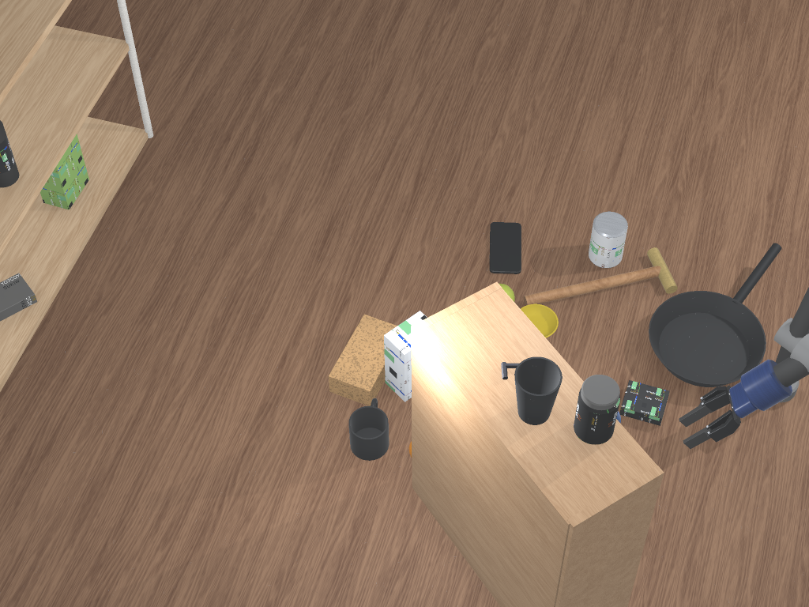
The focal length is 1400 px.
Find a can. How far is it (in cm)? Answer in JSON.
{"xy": [607, 239], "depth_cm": 297.3}
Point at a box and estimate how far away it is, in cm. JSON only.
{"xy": [362, 362], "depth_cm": 283.3}
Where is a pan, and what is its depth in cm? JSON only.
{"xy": [710, 333], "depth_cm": 293.8}
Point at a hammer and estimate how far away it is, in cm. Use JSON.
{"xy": [611, 282], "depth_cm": 299.9}
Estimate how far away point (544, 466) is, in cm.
215.2
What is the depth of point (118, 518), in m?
2.683
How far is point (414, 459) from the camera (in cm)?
262.5
